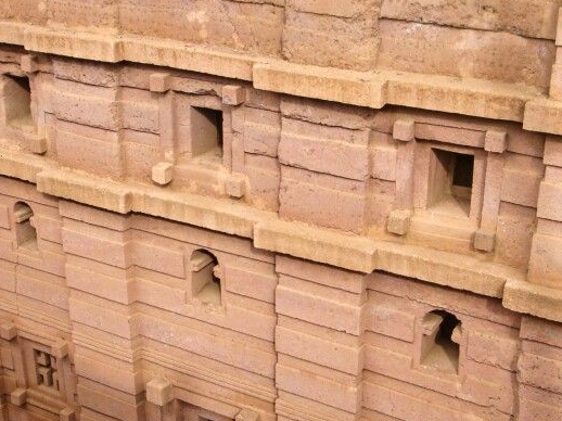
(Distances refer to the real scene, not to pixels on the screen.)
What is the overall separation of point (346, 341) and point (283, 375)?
1.12m

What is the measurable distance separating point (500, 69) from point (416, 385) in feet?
12.7

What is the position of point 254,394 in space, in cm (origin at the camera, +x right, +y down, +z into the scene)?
(-35, 244, 1236)

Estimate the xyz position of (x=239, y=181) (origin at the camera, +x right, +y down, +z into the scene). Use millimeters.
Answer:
(-518, -354, 11521)

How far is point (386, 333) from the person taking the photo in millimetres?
11116

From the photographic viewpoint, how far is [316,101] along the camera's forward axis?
1052 centimetres

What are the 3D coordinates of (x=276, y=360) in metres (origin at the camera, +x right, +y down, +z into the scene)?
(-0.06, 1.92, 11.93)

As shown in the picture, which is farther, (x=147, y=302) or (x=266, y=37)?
(x=147, y=302)

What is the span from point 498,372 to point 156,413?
5230 mm

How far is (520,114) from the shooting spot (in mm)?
9347

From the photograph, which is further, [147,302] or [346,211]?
[147,302]

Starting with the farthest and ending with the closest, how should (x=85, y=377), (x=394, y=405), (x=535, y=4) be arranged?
(x=85, y=377), (x=394, y=405), (x=535, y=4)

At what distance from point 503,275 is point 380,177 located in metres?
1.72

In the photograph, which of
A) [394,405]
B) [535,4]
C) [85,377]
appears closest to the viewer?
[535,4]

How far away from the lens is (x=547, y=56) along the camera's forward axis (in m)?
9.36

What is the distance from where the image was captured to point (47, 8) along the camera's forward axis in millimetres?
12289

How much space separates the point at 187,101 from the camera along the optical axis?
11.8 m

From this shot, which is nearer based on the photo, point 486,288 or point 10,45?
point 486,288

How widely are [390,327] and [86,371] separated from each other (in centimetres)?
502

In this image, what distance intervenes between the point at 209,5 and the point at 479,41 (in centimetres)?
322

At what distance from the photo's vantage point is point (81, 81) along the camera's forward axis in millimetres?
12221

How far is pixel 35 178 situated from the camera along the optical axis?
13.0 meters

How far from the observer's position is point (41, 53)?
1248 centimetres
